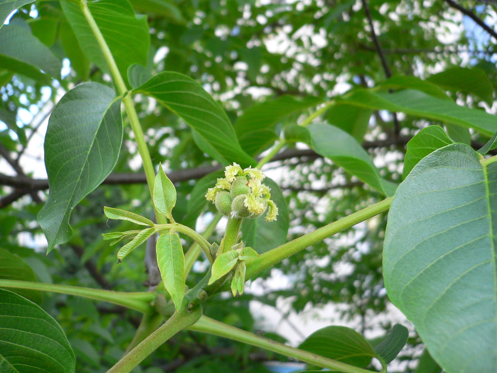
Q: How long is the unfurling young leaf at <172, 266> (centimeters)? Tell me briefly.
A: It's about 2.9 cm long.
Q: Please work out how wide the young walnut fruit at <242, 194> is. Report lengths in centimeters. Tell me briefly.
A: About 2.8 cm, judging by the image.
